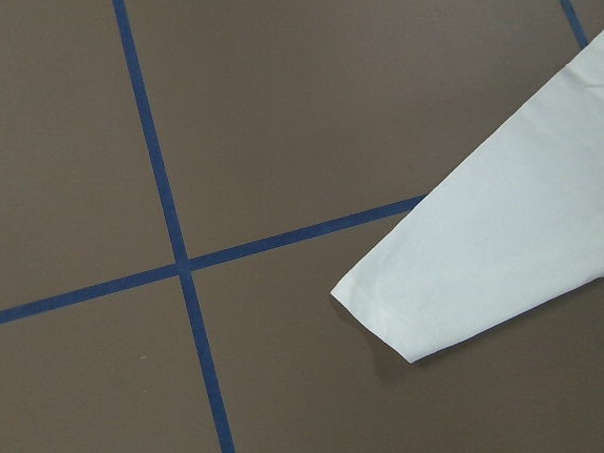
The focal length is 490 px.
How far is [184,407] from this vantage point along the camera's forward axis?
37.7 cm

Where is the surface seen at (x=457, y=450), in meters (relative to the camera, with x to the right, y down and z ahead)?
(0.120, 0.173, 0.379)

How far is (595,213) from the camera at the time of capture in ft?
1.361

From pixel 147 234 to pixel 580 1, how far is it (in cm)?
44.8

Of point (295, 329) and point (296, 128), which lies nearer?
point (295, 329)

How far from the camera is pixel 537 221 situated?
0.412 metres

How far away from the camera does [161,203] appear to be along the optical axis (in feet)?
1.327

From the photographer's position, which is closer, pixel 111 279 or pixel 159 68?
pixel 111 279

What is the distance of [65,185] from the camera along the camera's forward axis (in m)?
0.404

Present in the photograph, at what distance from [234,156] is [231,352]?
161 millimetres

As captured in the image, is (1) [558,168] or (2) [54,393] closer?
(2) [54,393]

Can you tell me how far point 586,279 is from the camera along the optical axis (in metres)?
0.403

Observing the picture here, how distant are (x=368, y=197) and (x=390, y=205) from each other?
0.065 feet

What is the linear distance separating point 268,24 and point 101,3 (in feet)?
0.491

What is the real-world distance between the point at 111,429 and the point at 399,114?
1.132 ft

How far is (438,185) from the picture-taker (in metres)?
0.417

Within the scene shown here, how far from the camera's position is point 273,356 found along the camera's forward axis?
0.386m

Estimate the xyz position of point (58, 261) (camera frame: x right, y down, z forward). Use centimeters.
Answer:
(-19.5, 2.8, 39.3)

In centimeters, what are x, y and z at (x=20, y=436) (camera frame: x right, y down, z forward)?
(-21.1, 15.8, 36.9)

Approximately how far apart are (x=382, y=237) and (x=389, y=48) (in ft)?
0.562

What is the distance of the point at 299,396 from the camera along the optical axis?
38.2cm
